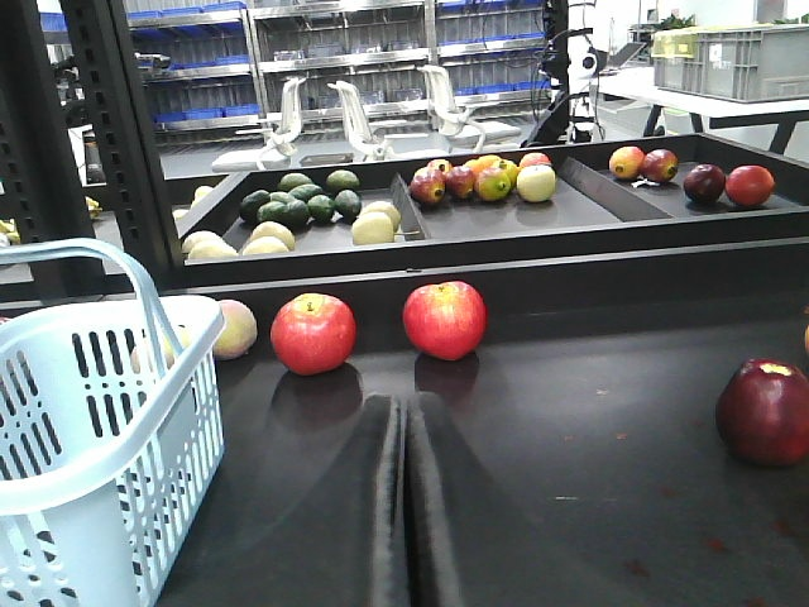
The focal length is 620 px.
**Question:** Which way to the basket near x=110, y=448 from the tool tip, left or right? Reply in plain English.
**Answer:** To bring the tool in line with the basket near x=110, y=448, nudge it left.

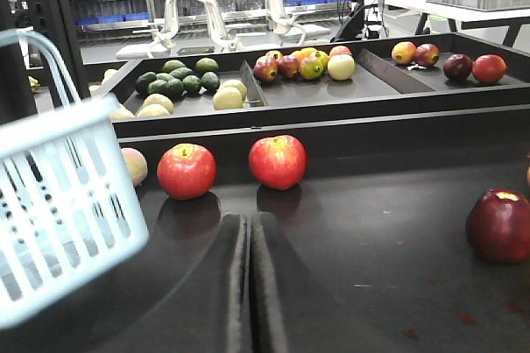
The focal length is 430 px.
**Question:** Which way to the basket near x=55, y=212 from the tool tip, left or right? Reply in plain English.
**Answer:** To bring the tool in line with the basket near x=55, y=212, nudge it left.

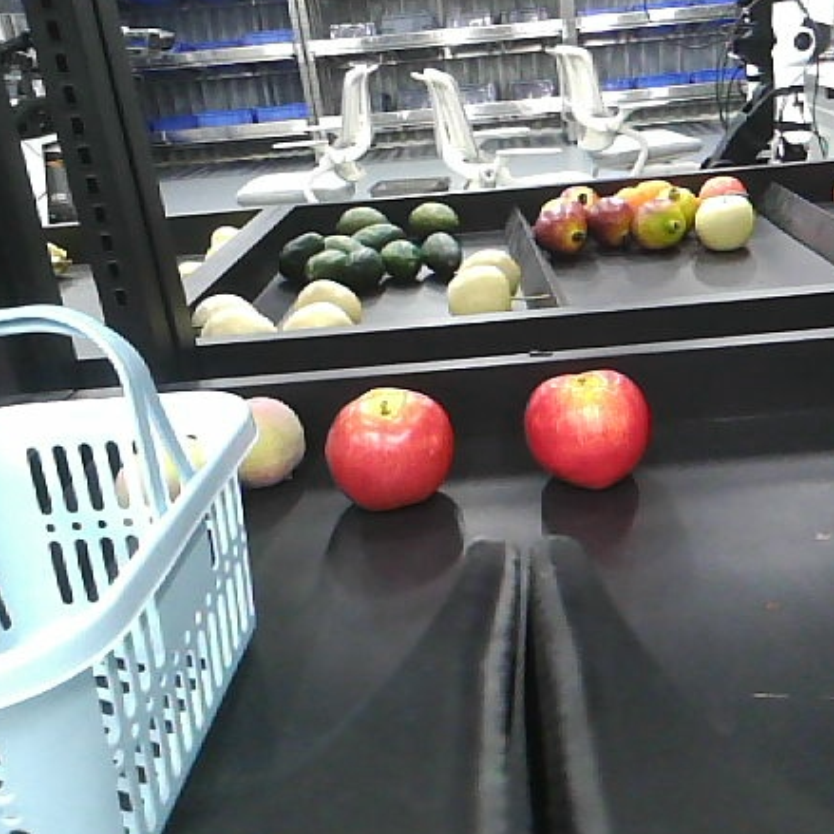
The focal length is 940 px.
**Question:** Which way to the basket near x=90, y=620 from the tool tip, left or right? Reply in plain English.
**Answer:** To bring the tool in line with the basket near x=90, y=620, nudge it left.

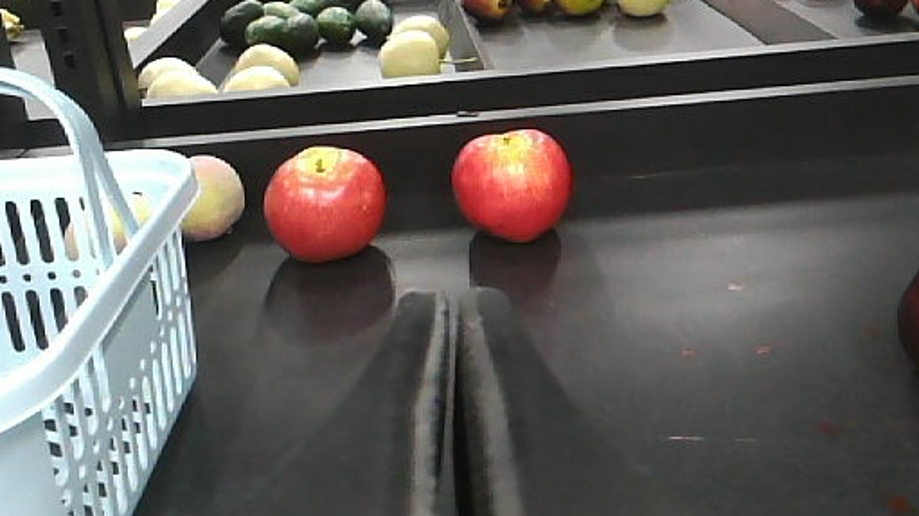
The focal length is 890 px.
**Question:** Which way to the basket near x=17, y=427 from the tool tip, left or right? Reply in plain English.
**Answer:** To bring the tool in line with the basket near x=17, y=427, nudge it left.

